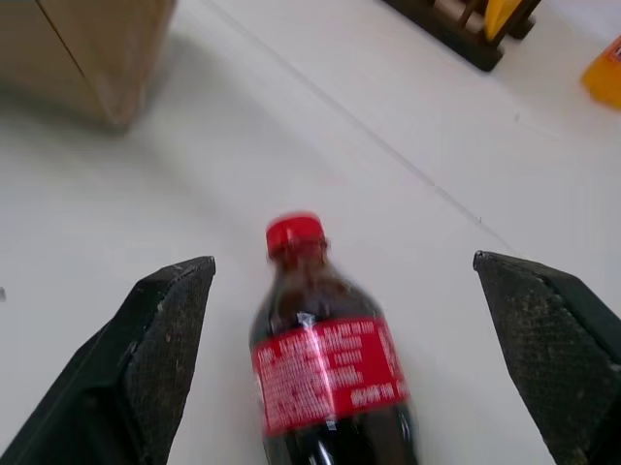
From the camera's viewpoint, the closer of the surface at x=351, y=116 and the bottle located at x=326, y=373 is the bottle located at x=326, y=373.
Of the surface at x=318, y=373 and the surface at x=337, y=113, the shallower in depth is the surface at x=318, y=373.
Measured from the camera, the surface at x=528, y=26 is 43 cm away.
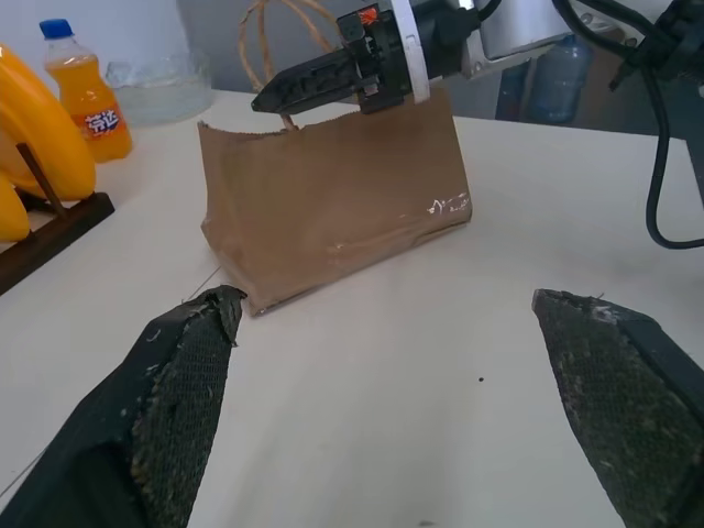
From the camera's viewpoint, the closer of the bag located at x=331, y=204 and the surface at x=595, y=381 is the surface at x=595, y=381.
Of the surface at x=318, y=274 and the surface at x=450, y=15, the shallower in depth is the surface at x=450, y=15.
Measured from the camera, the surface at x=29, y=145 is 36 cm away.
